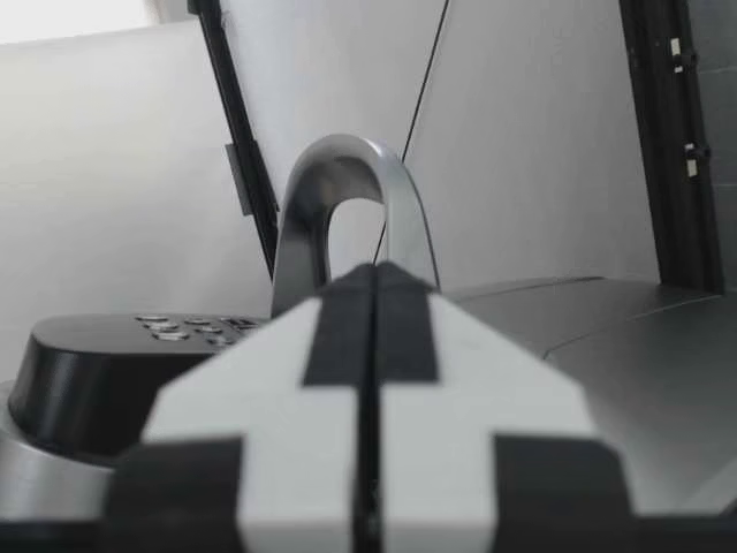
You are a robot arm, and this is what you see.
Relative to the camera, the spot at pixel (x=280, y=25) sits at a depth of 630 mm.
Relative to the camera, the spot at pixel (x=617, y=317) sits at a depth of 280 mm.
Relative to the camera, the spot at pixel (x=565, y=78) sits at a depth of 370 mm.
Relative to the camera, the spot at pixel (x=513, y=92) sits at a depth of 407 mm.
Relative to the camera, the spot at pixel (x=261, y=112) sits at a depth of 730 mm.
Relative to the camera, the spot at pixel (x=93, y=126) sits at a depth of 779 mm.
